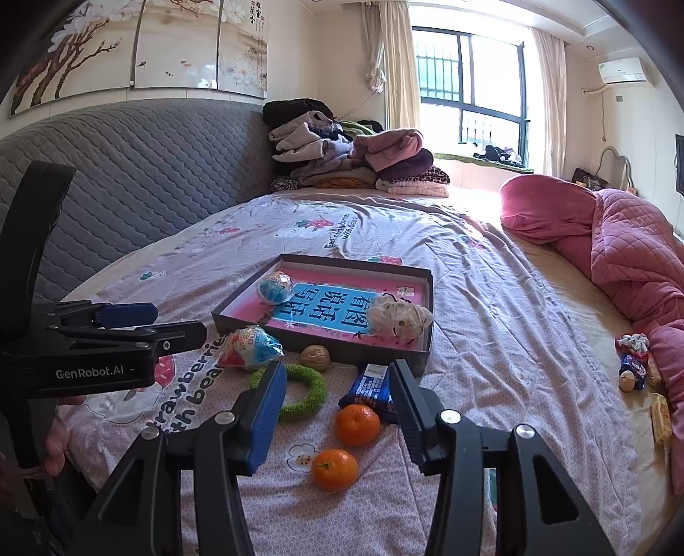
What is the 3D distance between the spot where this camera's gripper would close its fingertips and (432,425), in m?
0.063

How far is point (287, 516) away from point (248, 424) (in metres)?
0.155

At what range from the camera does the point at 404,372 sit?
0.344 feet

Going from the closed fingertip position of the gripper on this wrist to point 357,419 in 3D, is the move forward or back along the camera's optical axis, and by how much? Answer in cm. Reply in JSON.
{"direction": "forward", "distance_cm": 8.1}

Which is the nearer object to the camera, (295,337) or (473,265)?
(295,337)

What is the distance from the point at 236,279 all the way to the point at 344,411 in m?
0.364

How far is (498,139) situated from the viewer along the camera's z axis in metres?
2.484

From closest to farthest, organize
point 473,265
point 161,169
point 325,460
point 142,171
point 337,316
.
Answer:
point 325,460 → point 337,316 → point 473,265 → point 142,171 → point 161,169

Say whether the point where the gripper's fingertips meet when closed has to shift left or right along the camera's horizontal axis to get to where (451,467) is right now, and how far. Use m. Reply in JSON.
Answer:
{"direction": "right", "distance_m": 0.029}

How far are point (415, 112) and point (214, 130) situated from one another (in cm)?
203.3

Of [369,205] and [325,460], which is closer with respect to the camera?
[325,460]

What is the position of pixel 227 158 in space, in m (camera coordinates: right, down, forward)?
(-0.532, -0.668, 1.040)

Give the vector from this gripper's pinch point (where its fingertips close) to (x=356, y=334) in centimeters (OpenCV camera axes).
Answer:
(2.2, 1.0, 22.1)

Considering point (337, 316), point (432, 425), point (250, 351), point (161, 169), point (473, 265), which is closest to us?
point (432, 425)

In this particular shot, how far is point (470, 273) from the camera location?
1.598 ft

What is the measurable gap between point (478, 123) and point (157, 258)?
3670 mm

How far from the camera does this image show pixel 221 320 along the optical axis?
0.346 metres

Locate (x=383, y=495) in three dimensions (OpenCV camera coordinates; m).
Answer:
(0.036, 0.162, 0.171)

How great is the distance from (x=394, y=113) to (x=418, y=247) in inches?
91.86

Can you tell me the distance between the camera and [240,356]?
27.0 cm

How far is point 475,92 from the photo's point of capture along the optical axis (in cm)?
224.7

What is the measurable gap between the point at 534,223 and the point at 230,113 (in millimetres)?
1431

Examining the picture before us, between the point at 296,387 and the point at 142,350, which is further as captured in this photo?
the point at 296,387

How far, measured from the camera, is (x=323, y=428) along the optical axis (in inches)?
9.08

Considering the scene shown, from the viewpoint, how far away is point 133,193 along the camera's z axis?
2.028ft

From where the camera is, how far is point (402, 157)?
1.120 meters

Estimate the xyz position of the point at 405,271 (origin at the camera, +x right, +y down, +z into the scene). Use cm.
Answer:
(12.0, -5.0, 46.5)
